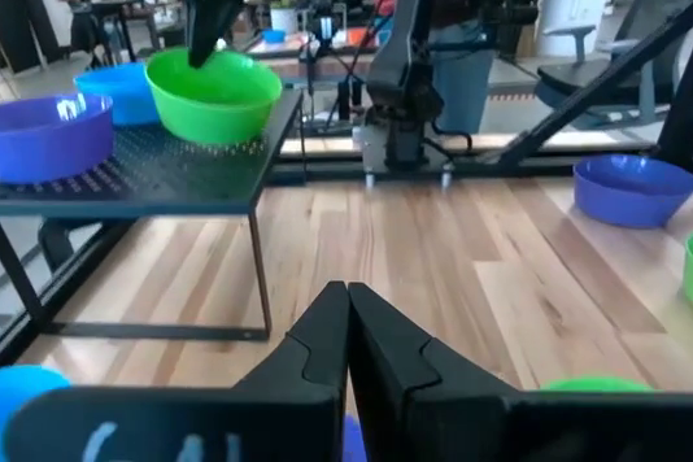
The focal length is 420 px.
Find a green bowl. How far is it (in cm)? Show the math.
Position in the image: (235, 110)
Endpoints: (152, 93), (275, 101)
Apparent size = √((275 - 152)² + (101 - 93)²) = 123 px
Real size ≈ 10.1 cm
Depth = focal length · real size / apparent size = 420 · 10.1 / 123 = 34.5 cm
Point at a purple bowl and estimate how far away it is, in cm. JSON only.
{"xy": [35, 139], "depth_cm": 29.8}
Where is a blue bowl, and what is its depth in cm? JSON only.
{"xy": [110, 81], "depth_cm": 46.2}
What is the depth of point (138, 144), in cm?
38.0
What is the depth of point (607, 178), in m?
0.506
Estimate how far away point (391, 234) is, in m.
0.472
